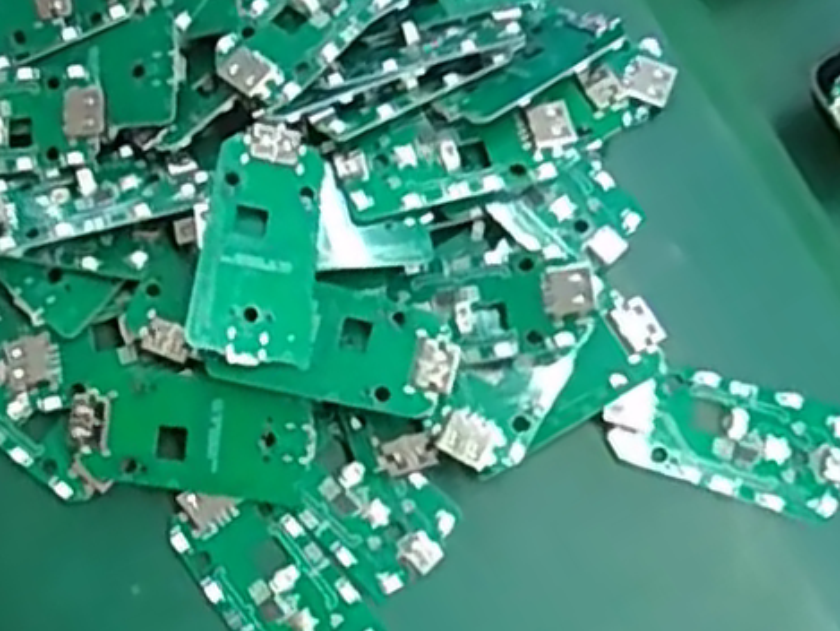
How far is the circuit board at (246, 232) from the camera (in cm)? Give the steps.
Opposite edges: (260, 125), (249, 368)
True size ≈ 6.4 cm
Size in pixels = sqrt((260 - 249)^2 + (368 - 125)^2) = 243 px
Focal length ≈ 1140 px
Depth = focal length * true size / size in pixels = 1140 * 6.4 / 243 = 30.0 cm
